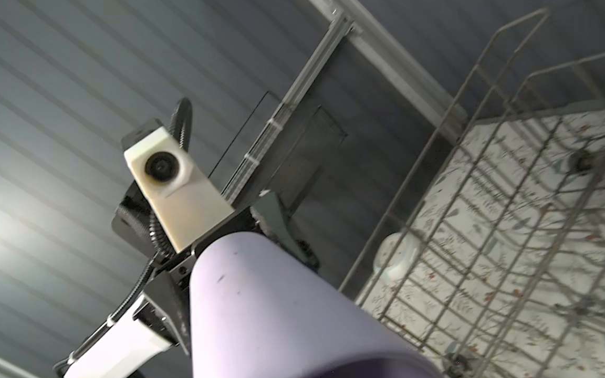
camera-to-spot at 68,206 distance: 68.8cm
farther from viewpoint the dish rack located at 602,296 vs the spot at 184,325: the dish rack located at 602,296
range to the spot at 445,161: 95.5cm
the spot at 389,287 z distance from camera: 75.2cm
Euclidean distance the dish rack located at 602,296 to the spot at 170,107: 75.3cm
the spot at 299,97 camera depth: 80.9cm
